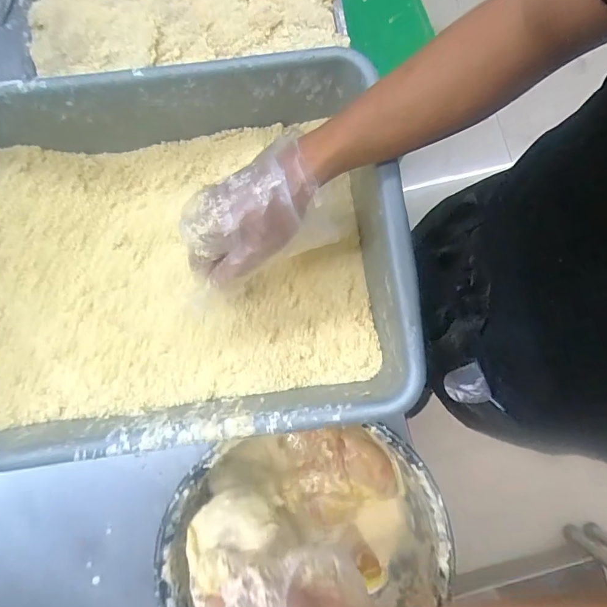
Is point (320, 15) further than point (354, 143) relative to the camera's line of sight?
Yes

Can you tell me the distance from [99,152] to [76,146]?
0.024 metres

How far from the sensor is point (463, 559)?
55.04 inches

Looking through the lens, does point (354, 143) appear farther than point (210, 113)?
No

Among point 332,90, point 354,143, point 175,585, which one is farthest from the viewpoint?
point 332,90

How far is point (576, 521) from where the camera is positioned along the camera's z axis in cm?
136.6

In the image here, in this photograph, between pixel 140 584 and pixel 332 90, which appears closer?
pixel 332 90

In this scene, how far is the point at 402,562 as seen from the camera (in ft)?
1.571

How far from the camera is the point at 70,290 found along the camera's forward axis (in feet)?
1.604

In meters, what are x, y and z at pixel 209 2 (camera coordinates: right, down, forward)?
(-0.107, -0.344, 0.474)

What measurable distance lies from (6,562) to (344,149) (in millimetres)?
550

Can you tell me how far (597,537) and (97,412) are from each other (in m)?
1.478

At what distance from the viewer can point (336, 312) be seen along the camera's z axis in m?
0.473

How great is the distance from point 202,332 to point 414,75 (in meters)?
0.314

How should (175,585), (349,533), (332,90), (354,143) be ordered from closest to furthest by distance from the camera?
(354,143)
(175,585)
(332,90)
(349,533)

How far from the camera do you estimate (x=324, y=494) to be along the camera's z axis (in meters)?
0.484

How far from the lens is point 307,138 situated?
1.173 ft

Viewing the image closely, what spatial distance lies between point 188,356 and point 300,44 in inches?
14.42

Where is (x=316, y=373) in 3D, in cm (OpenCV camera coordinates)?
(1.4, 6.7, 45.6)

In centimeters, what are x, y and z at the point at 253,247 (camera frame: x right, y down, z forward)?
(-3.9, -4.7, 35.0)

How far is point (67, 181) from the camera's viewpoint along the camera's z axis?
49.9cm

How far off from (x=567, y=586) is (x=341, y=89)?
1.394 meters

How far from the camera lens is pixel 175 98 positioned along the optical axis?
16.72 inches
